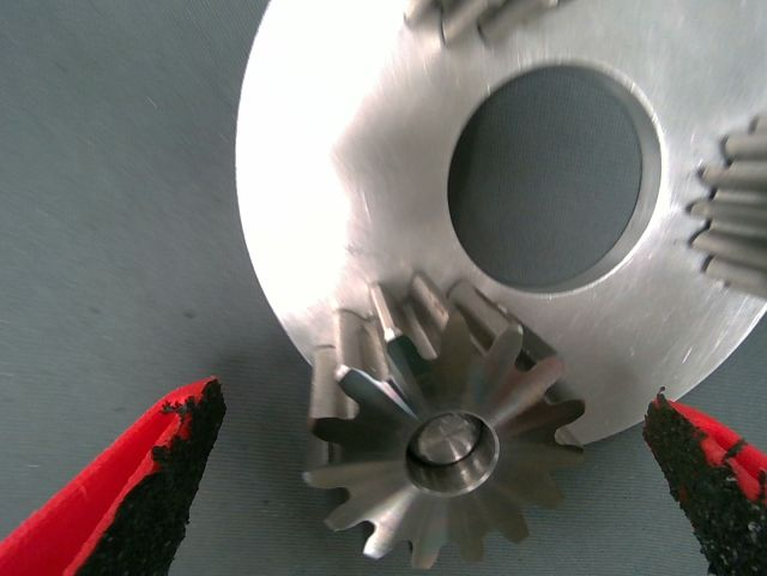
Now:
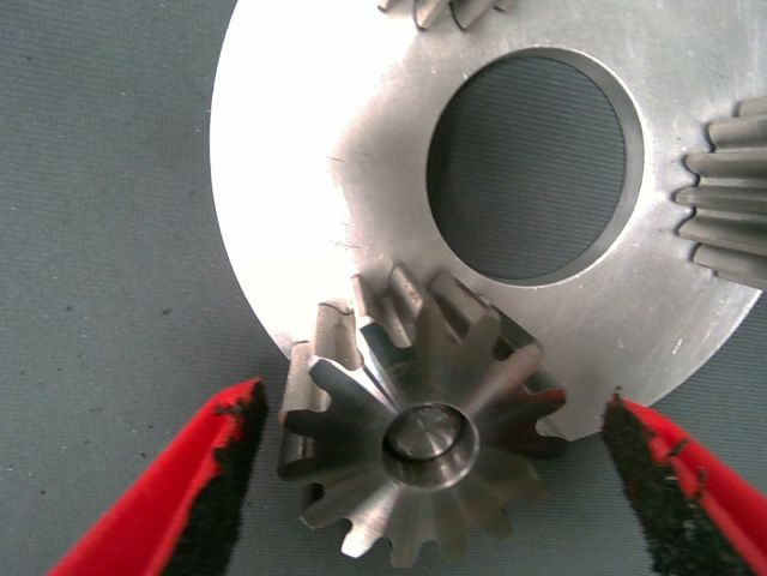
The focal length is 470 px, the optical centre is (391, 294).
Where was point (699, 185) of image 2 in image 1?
[714, 198]
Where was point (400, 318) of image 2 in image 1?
[424, 328]
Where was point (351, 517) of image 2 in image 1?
[374, 520]
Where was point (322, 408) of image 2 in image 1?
[350, 416]
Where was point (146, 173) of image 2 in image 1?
[173, 180]
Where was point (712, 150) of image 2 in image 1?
[728, 164]
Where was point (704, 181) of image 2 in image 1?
[719, 195]
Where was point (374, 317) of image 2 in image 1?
[401, 328]
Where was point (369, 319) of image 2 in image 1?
[397, 331]
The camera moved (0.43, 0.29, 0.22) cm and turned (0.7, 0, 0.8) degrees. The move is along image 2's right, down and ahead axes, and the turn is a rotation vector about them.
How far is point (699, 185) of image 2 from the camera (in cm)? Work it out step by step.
Match in image 1: (714, 198)
Lens distortion: small
Without the rotation = (714, 198) rotated by (-0.7, 0, -0.8) degrees = (712, 199)
Disparity in y = 199 - 185 = 14 px
Pixels from centre = 199 - 294 = -95 px
Depth = (focal length · move down - pixels from centre · move ahead) / disparity = (470 · 0.29 - (-95) · 0.22) / 14 = (136.3 - (-20.9)) / 14 = 157.2 / 14 = 11.2 cm
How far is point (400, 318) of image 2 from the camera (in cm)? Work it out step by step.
Match in image 1: (424, 328)
Lens distortion: small
Without the rotation = (424, 328) rotated by (-0.7, 0, -0.8) degrees = (425, 333)
Disparity in x = 425 - 400 = 25 px
Pixels from centre = 425 - 391 = 34 px
Depth = (focal length · move right - pixels from centre · move ahead) / disparity = (470 · 0.43 - 34 · 0.22) / 25 = (202.1 - 7.48) / 25 = 194.62 / 25 = 7.8 cm
